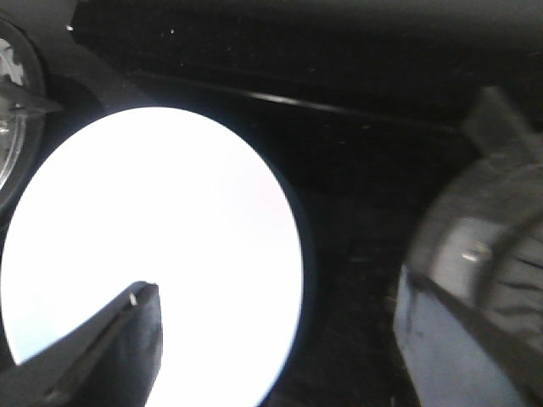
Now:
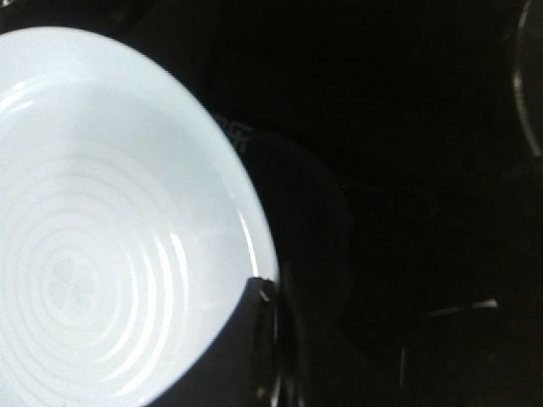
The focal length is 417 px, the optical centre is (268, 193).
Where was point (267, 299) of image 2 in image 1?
on the gripper
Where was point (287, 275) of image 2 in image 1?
on the gripper
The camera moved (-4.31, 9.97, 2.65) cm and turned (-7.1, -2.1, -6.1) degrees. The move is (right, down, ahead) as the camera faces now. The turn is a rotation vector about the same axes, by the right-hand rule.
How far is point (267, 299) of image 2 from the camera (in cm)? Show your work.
Same point in image 1: it moves with the camera, so can't triangulate
Depth by eye ≈ 9.7 cm
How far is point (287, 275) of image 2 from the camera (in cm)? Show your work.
Same point in image 1: it moves with the camera, so can't triangulate
Depth by eye ≈ 11.5 cm
